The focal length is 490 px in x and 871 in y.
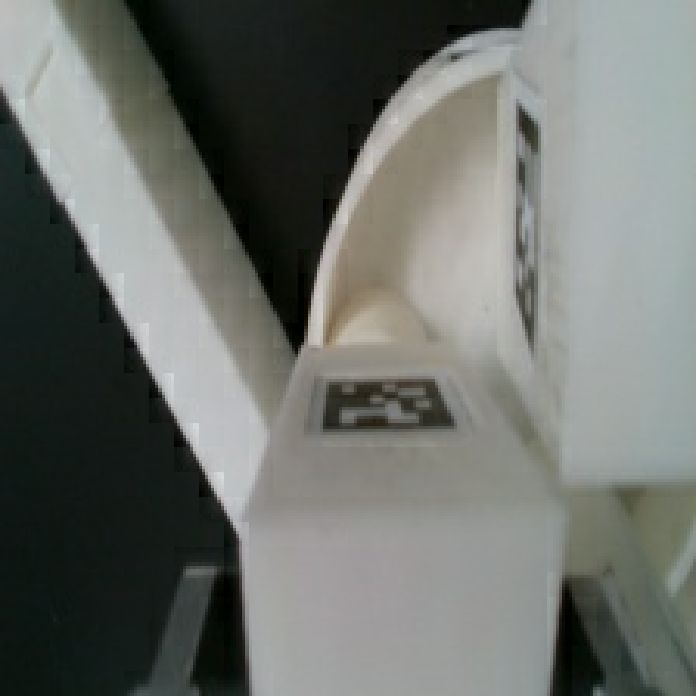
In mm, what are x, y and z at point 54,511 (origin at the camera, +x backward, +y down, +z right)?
(-189, 36, -114)

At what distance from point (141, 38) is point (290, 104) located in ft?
0.15

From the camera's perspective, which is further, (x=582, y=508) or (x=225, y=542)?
(x=225, y=542)

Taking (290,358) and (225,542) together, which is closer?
(290,358)

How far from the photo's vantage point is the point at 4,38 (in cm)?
12.1

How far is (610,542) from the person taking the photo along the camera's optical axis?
0.410ft

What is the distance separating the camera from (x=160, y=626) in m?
0.19

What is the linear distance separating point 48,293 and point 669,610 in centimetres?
19.6

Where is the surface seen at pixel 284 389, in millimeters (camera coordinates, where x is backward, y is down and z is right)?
(-144, 8, -20)

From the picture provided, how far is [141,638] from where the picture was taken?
19.5cm

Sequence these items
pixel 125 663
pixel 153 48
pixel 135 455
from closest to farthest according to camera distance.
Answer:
pixel 153 48, pixel 135 455, pixel 125 663

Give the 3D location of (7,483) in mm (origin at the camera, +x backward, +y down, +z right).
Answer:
(-190, 31, -133)

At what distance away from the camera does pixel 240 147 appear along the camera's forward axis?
0.490 feet

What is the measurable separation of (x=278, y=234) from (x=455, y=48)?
0.06 meters

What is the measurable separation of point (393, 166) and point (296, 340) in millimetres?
49

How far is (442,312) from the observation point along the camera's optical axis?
0.14 meters

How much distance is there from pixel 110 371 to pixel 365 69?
0.11m

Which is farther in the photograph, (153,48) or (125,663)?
(125,663)

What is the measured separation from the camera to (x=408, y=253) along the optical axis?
137 mm

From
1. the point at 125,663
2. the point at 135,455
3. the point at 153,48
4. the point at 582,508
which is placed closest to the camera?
the point at 582,508

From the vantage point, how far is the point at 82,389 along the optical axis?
0.18 meters

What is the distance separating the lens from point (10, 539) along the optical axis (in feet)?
0.64

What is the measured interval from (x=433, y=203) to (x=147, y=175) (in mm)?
75
